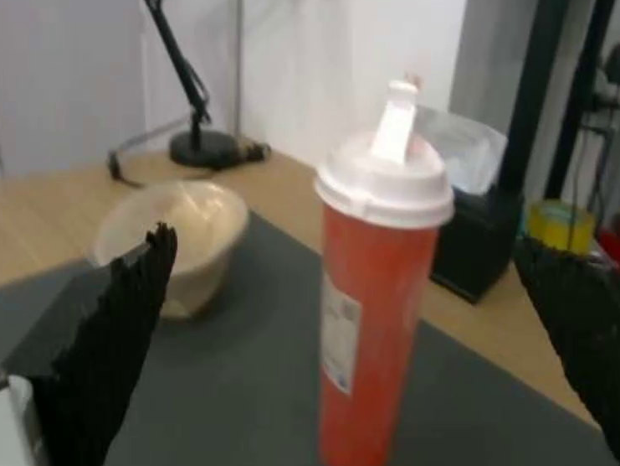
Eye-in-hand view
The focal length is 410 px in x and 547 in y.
Question: what is the distance from camera to the point at 438,14 minus the distance to the beige bowl at 203,236
I need it in m.
Answer: approx. 0.117m

Question: What distance separates the point at 103,216 from the camera (m)?
Answer: approx. 0.619m

Question: Compute the depth of the point at 600,119 in camera coordinates. I need it in m.
Answer: approx. 1.494m

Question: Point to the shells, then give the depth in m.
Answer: not visible

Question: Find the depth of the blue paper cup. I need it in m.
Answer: not visible

